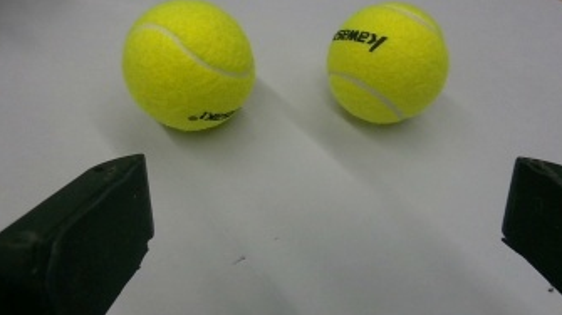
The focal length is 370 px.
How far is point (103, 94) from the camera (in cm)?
21.8
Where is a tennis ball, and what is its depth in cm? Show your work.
Position in the image: (187, 61)
Endpoints: (123, 64), (252, 64)
Size in pixels = 252 - 123 = 129 px
Physical size ~ 6.0 cm
Depth = focal length * physical size / size in pixels = 370 * 6.0 / 129 = 17.2 cm
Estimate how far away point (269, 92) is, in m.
0.231
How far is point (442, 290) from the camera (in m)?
0.163
